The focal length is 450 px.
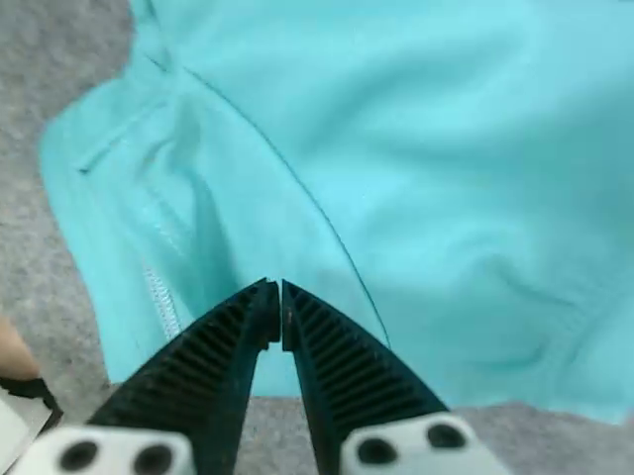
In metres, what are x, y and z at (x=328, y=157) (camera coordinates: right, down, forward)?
(0.005, -0.022, 0.136)

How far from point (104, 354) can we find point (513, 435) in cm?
17.4

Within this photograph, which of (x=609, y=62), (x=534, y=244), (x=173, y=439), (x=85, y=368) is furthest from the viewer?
(x=85, y=368)

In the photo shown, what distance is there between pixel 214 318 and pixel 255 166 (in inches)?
1.95

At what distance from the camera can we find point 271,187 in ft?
0.457

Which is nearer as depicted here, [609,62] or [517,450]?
[609,62]

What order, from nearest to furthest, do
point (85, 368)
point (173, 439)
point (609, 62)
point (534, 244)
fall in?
1. point (173, 439)
2. point (609, 62)
3. point (534, 244)
4. point (85, 368)

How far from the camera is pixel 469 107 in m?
0.126

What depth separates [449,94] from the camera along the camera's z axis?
0.412 ft

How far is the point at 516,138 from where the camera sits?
0.128 meters

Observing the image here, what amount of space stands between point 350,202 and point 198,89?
2.19 inches

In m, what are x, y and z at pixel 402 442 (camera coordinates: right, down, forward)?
(0.015, 0.035, 0.075)

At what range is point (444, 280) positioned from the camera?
0.148m

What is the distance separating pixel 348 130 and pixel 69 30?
0.277ft

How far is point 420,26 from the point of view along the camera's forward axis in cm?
11.9

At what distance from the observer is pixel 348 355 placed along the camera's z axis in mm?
100

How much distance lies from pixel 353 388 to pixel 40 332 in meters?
0.149

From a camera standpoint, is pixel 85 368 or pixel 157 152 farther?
pixel 85 368

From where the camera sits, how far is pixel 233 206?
143 millimetres

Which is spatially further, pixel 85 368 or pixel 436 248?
pixel 85 368

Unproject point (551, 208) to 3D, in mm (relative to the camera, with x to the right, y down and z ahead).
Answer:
(73, -7, 137)

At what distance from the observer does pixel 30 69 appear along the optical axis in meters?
0.134

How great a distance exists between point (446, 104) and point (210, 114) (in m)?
0.067
